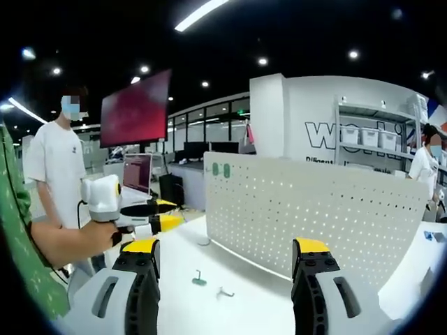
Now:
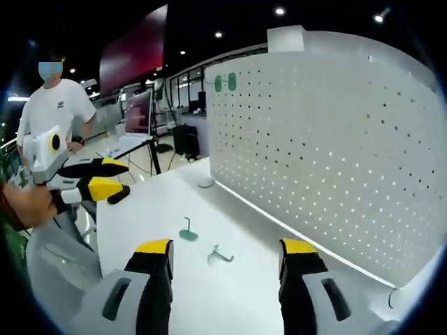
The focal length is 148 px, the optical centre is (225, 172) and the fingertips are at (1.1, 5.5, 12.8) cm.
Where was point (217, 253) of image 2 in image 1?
[222, 292]
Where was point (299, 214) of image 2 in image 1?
[284, 264]
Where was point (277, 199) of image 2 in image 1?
[264, 255]
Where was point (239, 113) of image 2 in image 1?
[231, 195]
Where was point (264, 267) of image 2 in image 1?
[258, 299]
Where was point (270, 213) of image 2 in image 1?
[261, 265]
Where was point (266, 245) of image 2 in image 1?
[262, 286]
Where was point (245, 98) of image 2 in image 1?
[237, 185]
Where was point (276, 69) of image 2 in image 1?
[261, 169]
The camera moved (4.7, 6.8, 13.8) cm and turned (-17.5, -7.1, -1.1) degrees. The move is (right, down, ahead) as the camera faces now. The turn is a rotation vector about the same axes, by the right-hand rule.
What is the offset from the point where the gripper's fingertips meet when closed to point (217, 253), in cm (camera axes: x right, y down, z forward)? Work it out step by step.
Match in image 1: (222, 292)
Lens distortion: too large to triangulate
Estimated depth ≈ 26.6 cm
Right of the camera ≈ -1.7 cm
Down from the camera ≈ 16.4 cm
From the fingertips = (right, down, depth) − fingertips = (-1.7, 16.4, 26.6) − (1.1, 5.5, 12.8) = (-2.8, 10.9, 13.8) cm
Between the fingers? no
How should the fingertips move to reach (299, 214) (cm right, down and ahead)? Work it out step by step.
Match in image 1: (284, 264)
Lens distortion: too large to triangulate
Estimated depth ≈ 27.7 cm
Right of the camera ≈ 15.5 cm
Down from the camera ≈ 8.9 cm
From the fingertips = (right, down, depth) − fingertips = (15.5, 8.9, 27.7) − (1.1, 5.5, 12.8) = (14.4, 3.4, 14.9) cm
Between the fingers? no
